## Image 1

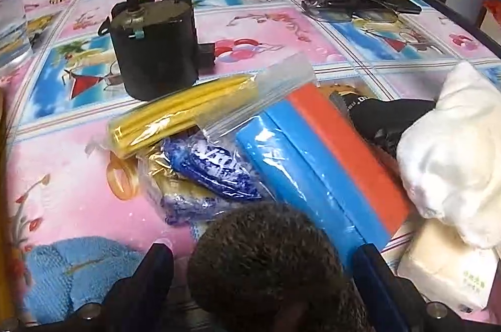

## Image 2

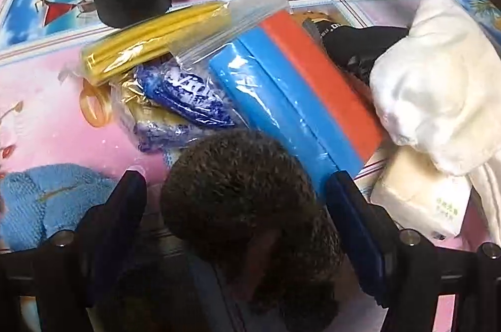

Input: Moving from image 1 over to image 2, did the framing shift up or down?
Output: down
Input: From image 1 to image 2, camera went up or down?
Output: down
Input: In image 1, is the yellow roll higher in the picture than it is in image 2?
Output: no
